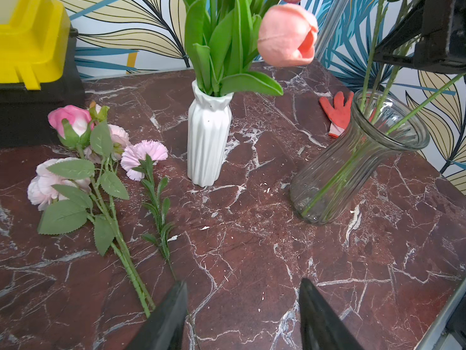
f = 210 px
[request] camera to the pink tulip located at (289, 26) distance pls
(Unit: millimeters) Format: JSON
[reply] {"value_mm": 132}
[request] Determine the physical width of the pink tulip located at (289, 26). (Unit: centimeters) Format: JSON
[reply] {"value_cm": 4.0}
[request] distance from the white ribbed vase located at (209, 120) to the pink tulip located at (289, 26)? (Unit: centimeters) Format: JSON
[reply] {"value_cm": 16.5}
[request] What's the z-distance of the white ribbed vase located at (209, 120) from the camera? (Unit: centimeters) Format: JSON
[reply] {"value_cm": 27.8}
